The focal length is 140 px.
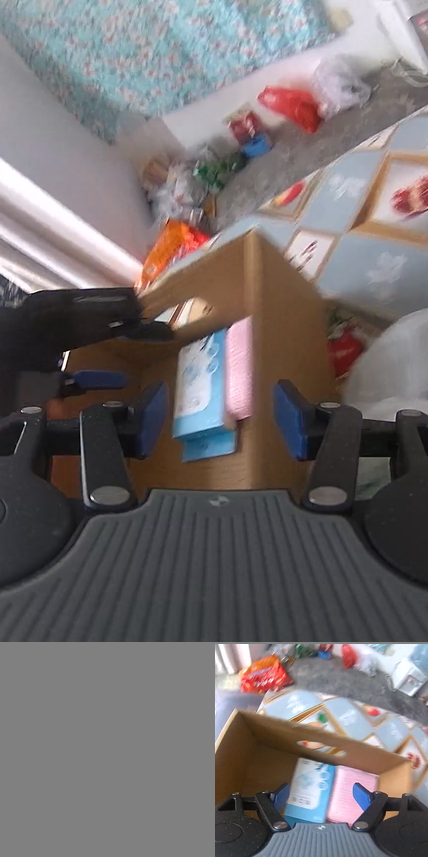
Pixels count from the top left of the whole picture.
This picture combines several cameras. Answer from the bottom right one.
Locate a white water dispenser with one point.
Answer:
(409,676)

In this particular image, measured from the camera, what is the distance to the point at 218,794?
0.475 feet

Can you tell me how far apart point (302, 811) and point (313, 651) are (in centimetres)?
153.5

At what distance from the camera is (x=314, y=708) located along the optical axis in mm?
346

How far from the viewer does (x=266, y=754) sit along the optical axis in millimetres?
265

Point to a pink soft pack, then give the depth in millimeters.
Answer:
(343,793), 247 millimeters

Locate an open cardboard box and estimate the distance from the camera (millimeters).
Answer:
(246, 757), 220 millimeters

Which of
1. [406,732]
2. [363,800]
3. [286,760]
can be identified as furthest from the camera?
[406,732]

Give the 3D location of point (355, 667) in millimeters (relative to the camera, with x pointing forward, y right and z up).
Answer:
(1225, 359, 881)

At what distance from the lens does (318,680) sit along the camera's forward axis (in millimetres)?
1059

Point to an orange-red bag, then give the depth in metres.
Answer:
(263, 676), 0.948 metres

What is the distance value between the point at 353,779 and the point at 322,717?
174 mm

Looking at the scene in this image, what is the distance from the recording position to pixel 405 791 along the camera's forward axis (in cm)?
17.5

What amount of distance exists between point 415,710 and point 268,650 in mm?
1638

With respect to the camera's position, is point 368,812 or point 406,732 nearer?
point 368,812

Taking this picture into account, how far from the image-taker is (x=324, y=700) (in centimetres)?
36.4

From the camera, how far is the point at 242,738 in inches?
7.52

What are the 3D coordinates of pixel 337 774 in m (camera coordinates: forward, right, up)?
(0.261, 0.030, -0.046)

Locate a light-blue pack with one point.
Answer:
(309, 788)

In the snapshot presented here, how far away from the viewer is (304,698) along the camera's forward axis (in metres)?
0.36

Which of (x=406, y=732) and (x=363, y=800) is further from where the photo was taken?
(x=406, y=732)

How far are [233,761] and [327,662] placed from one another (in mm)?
1403

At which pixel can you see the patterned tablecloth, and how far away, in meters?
(347, 716), 0.354 meters
